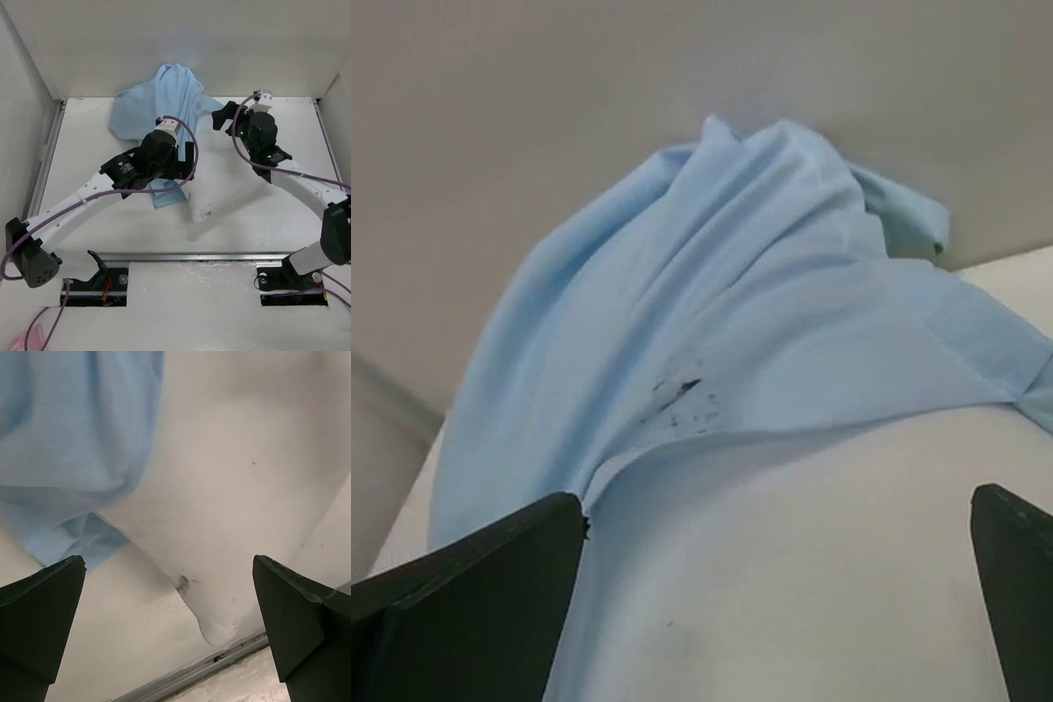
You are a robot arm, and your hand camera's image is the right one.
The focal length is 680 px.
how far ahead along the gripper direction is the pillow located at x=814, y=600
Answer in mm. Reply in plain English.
Counting only the direction the gripper points, the pillow located at x=814, y=600 is ahead of the jaw tips by 88 mm.
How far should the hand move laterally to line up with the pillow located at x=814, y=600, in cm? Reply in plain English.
The lateral move that lines the hand up with the pillow located at x=814, y=600 is 1.4 cm right.
